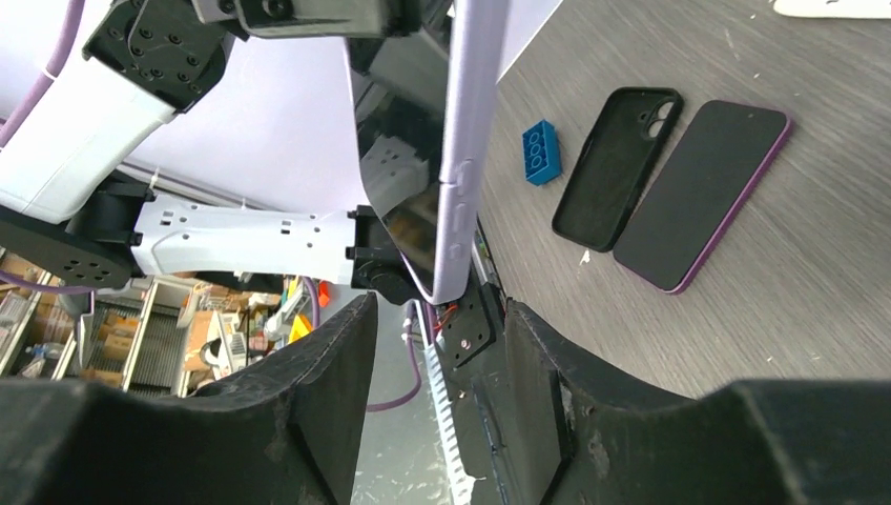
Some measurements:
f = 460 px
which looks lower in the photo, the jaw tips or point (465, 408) point (465, 408)
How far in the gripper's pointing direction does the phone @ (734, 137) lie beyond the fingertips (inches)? 7.6
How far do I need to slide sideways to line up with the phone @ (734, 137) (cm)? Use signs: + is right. +21.2
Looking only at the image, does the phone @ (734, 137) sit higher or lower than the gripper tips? higher
